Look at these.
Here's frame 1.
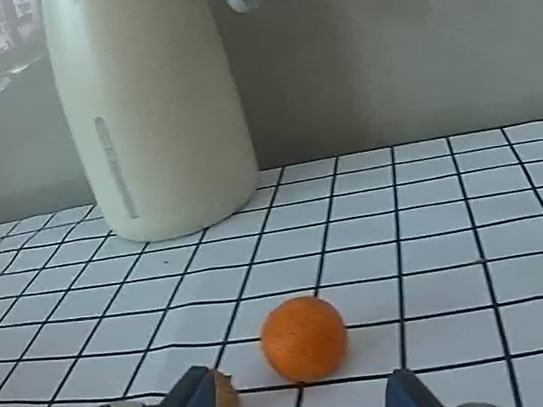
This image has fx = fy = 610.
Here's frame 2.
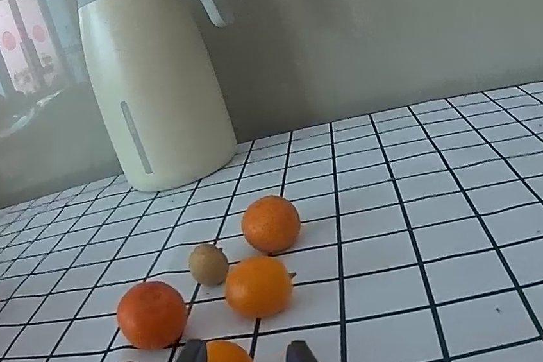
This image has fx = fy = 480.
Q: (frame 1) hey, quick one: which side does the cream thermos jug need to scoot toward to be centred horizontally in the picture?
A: right
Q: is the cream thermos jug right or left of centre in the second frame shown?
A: left
